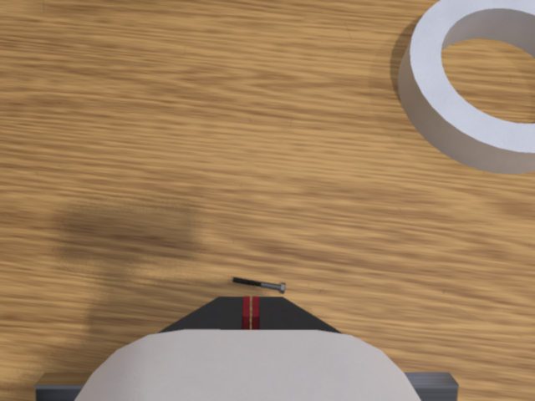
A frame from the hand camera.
Current distance from fingertips to the roll of tape at 443,104? Tell me briefly. Answer: approx 5.9 in
pointing at pixel 79,352: required horizontal and vertical move
Tell me briefly. Answer: Approximately 3.1 in left and 1.5 in down.
What vertical correction in the tool frame aligns the tool tip with pixel 142,21? Tell me briefly. Answer: Moving 5.2 in up aligns it.
